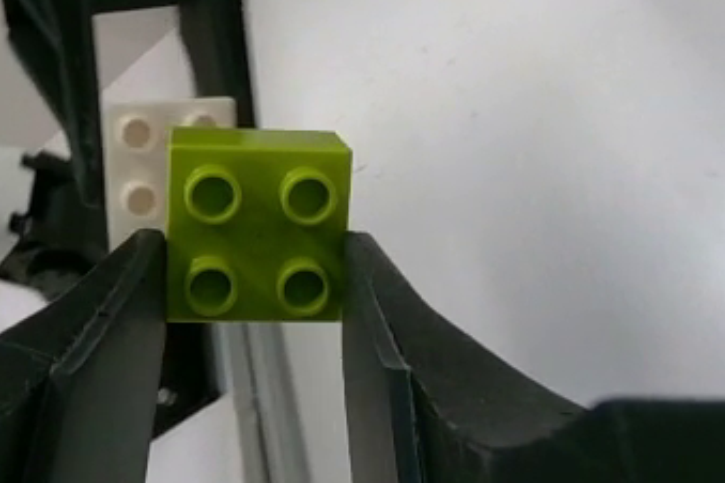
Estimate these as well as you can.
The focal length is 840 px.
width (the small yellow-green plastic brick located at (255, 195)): 3.1 centimetres
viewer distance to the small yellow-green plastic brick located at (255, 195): 14.3 centimetres
